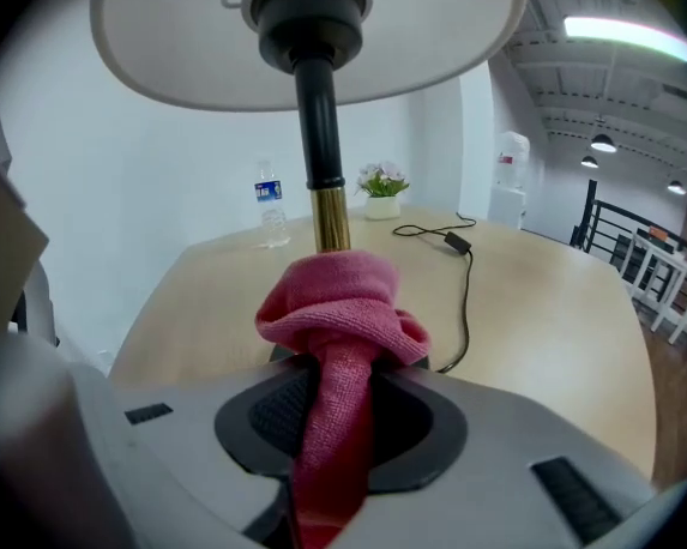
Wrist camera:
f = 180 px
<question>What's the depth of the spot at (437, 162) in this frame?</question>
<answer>From the look of it, the spot at (437, 162) is 921mm from the camera.</answer>
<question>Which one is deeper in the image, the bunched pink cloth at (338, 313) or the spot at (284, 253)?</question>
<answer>Of the spot at (284, 253) and the bunched pink cloth at (338, 313), the one farther from the camera is the spot at (284, 253).</answer>
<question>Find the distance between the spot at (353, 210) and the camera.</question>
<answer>The camera sees the spot at (353, 210) at a depth of 803mm.</answer>
